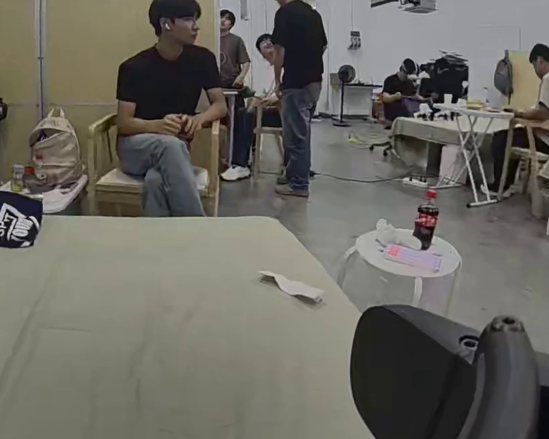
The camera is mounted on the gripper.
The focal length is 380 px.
How far is the point at (4,200) away from the point at (326,286), in cm? 88 cm
Please determine whether the point at (322,332) is closer to the camera than the point at (4,200). Yes or no? yes
Between the point at (364,45) and the point at (322,332), what's the distance, in cm? 822 cm
What depth would a depth sensor at the camera report for the point at (276,97), in cm? 314 cm
